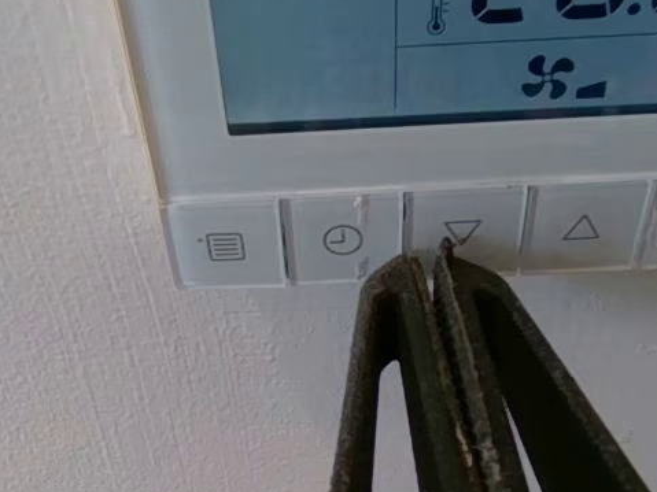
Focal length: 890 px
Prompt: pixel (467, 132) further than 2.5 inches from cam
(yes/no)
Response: yes

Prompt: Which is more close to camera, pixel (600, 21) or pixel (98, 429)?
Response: pixel (600, 21)

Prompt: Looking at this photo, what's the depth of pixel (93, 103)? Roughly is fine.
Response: 5 inches

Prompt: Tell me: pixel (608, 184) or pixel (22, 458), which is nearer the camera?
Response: pixel (608, 184)

